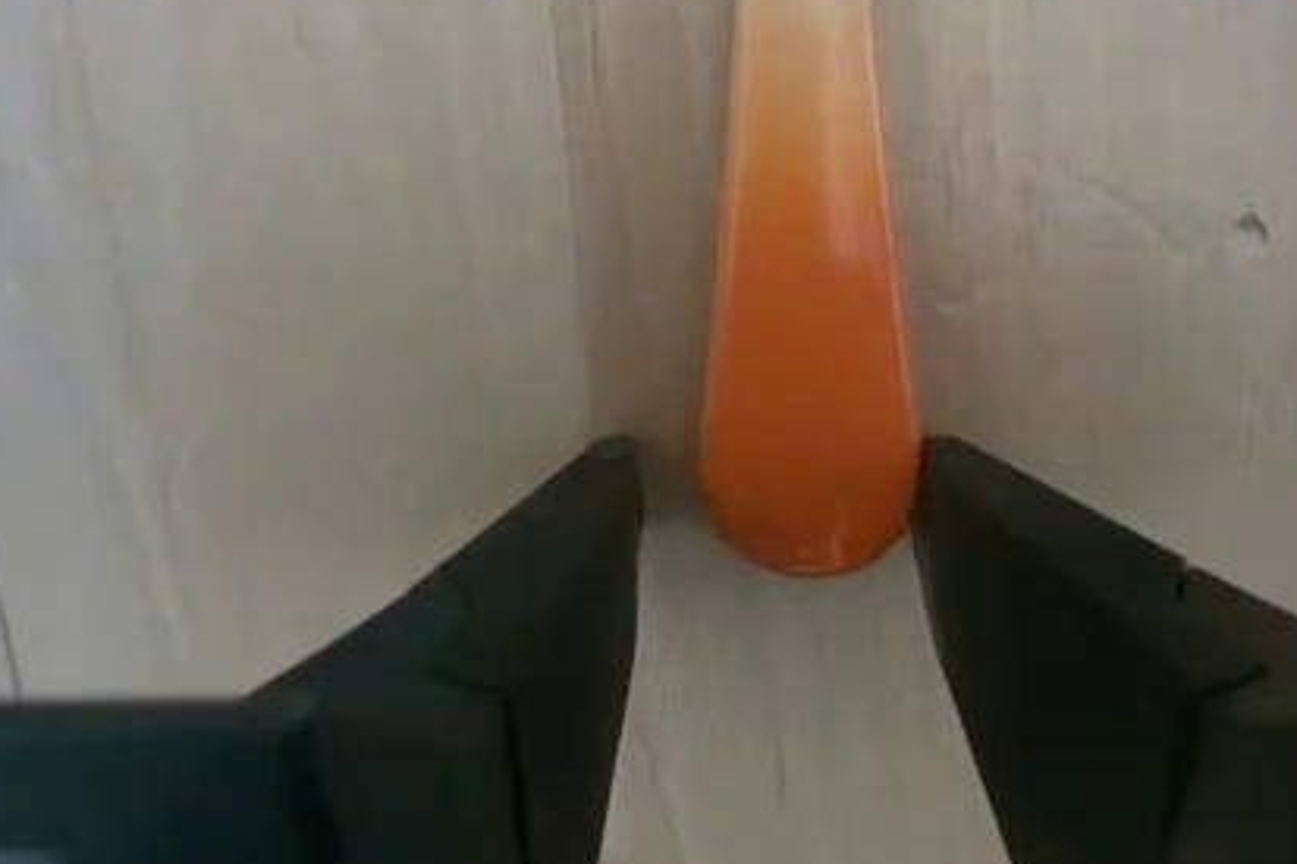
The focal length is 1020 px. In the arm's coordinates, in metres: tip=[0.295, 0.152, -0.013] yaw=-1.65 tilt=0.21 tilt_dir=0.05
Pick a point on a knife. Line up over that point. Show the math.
Knife: pixel (802, 353)
Where the gripper would land: (774, 493)
Gap right in the image ≈ 0.002 m
Gap up in the image ≈ 0.016 m
Image right, in the arm's axes = (cos(yaw), sin(yaw)) = (cos(-1.65), sin(-1.65)) = (-0.079, -0.997)
Image up, in the arm's axes = (-sin(yaw), cos(yaw)) = (0.997, -0.079)
Move = gap right × image right + gap up × image up = 0.002 × (-0.079, -0.997) + 0.016 × (0.997, -0.079) = (0.016, -0.003) m
New position = tip + move = (0.295, 0.152) + (0.016, -0.003) = (0.311, 0.149) m
Distance to move = √(0.016² + (-0.003)²) = 0.016 m
Lined up to begin with (within 0.02 m)? 0.016 < 0.02, so yes
